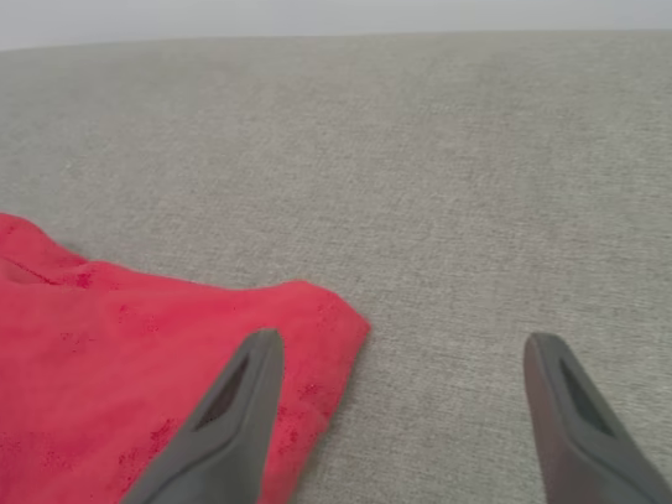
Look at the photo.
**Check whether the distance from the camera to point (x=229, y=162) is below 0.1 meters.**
No.

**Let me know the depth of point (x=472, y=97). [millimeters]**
323 millimeters.

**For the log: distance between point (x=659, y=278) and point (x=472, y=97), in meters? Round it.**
0.15 meters.

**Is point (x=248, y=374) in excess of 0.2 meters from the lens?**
No.

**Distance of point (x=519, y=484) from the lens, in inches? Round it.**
7 inches.

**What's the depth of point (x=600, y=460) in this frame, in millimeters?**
76 millimeters.

